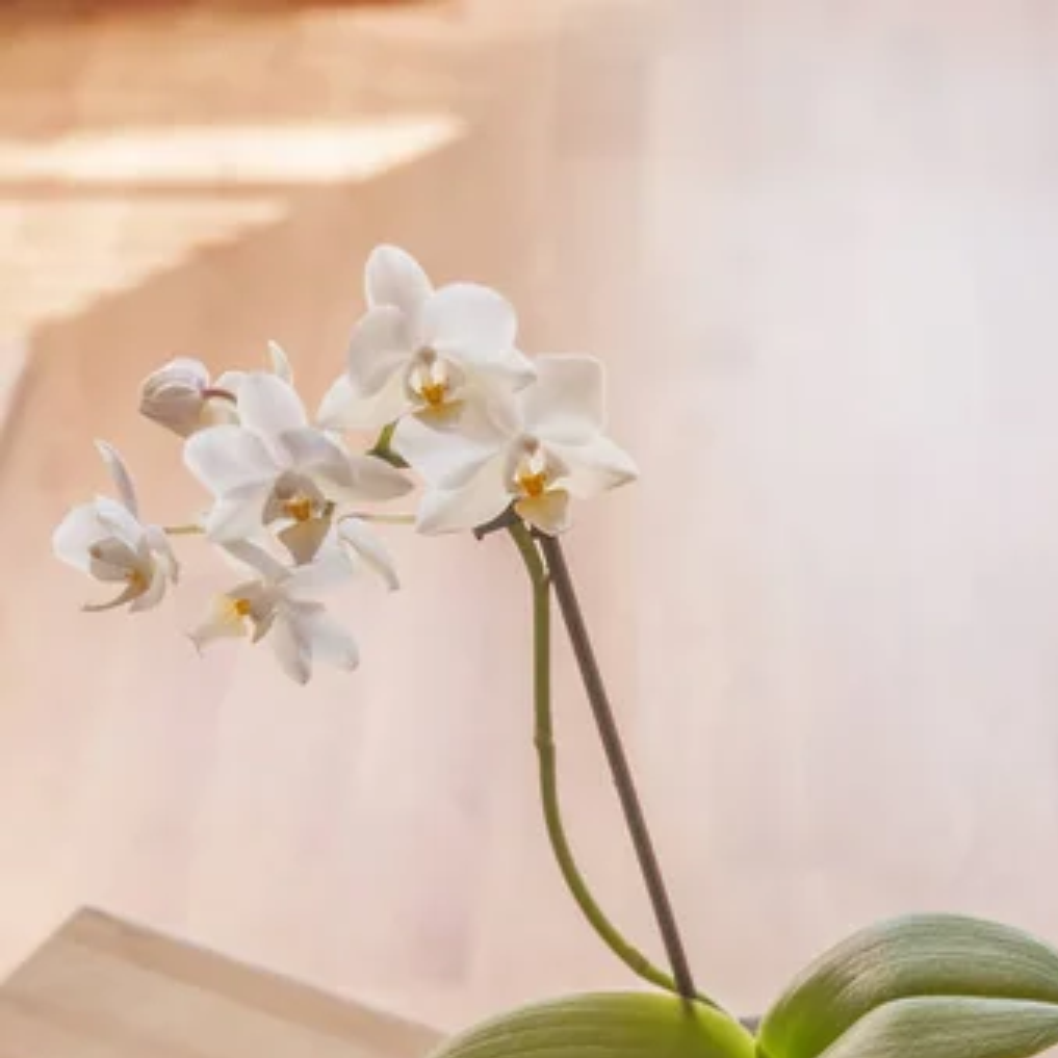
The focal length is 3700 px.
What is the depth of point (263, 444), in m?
0.793
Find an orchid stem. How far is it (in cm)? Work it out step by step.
Pixel: (550, 778)
Endpoints: (507, 529), (644, 978)
Size in the image = sqrt((644 - 507)**2 + (978 - 529)**2) = 469 px
Actual size ~ 10.7 cm
Distance = focal length * actual size / size in the image = 3700 * 10.7 / 469 = 84.4 cm
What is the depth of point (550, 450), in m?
0.790
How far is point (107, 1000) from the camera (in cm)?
108.7
